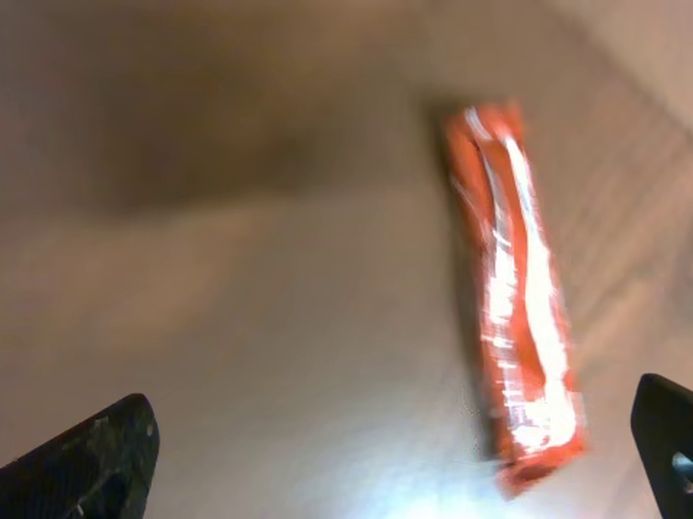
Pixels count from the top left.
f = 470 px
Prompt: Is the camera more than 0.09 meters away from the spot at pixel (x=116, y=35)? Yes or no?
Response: Yes

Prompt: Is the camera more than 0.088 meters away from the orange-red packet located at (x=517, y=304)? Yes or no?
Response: Yes

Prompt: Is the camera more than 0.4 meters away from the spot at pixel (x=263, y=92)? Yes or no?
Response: No

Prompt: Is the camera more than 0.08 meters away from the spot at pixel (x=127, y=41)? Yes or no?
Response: Yes

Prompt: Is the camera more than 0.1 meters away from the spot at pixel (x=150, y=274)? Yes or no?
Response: Yes

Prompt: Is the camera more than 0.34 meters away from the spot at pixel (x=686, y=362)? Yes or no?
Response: No

